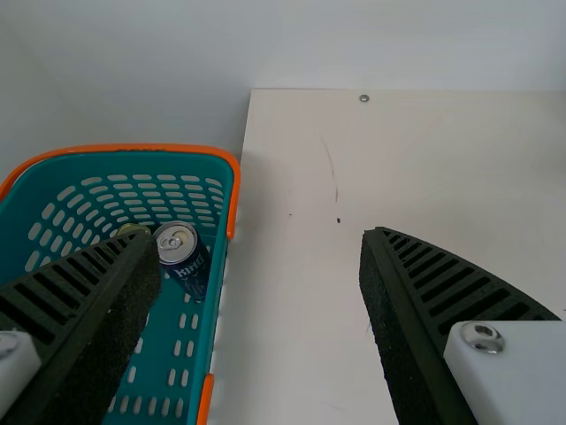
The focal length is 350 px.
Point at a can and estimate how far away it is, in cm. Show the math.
Position in the image: (183, 254)
Endpoints: (167, 271), (206, 249)
Size in pixels = √((206 − 167)² + (271 − 249)²) = 45 px
Real size ≈ 5.1 cm
Depth = focal length × real size / size in pixels = 350 × 5.1 / 45 = 39.7 cm
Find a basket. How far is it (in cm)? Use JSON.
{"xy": [67, 199], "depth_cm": 45.0}
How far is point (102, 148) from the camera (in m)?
0.432
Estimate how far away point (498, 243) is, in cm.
38.7
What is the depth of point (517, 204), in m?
0.410
